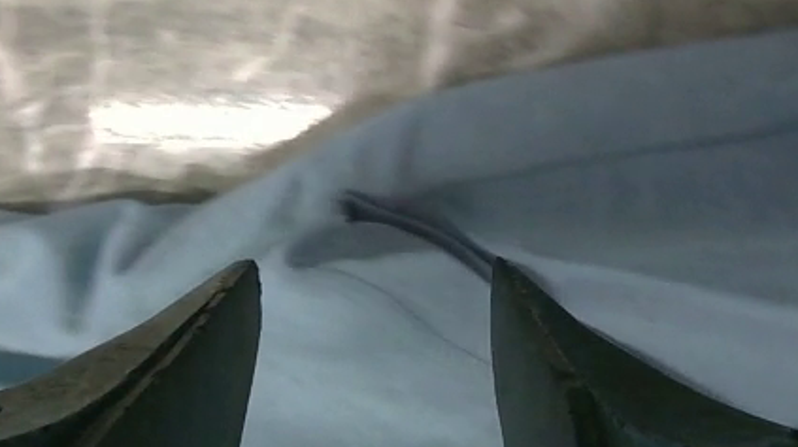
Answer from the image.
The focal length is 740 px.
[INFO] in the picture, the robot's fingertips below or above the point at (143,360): above
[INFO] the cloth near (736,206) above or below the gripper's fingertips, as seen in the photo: above
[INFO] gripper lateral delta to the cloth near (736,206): 7 cm to the right
